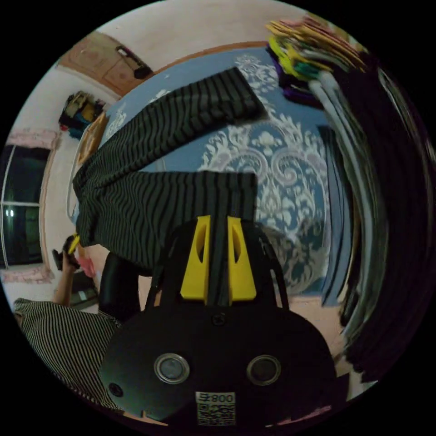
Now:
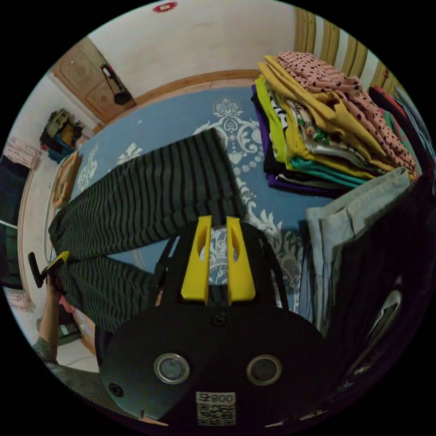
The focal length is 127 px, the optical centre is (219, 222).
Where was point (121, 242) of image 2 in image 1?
[147, 155]
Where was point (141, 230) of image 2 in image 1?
[168, 137]
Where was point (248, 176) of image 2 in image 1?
[267, 95]
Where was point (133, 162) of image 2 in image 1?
[164, 96]
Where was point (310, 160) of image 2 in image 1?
[307, 63]
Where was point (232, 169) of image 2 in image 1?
[252, 90]
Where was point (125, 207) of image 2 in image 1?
[154, 127]
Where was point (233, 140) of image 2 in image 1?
[253, 76]
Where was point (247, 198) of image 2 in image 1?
[267, 107]
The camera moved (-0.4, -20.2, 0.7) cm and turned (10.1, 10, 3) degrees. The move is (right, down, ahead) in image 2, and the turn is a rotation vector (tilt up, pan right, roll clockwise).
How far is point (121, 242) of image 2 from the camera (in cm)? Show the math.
Match in image 1: (147, 155)
Lens distortion: too large to triangulate
Depth by eye ≈ 30.8 cm
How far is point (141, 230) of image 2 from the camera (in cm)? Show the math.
Match in image 1: (168, 137)
Lens distortion: too large to triangulate
Depth by eye ≈ 30.0 cm
